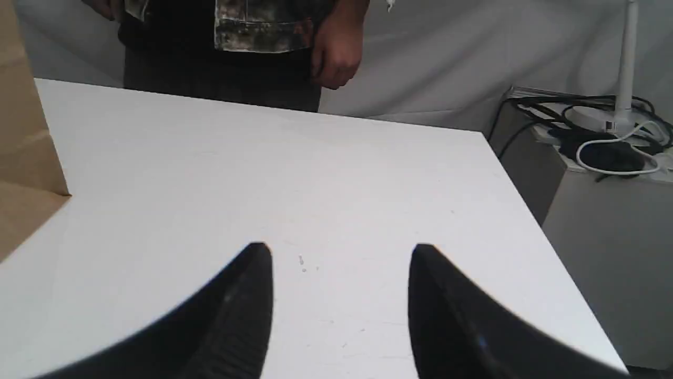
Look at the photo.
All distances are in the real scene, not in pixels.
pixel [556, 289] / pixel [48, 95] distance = 52.7 centimeters
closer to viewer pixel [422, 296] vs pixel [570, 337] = Pixel [422, 296]
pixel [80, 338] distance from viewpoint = 25.9 centimeters
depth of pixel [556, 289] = 35.2 centimeters
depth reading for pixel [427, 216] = 41.4 centimeters
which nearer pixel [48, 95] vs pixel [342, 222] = Pixel [342, 222]
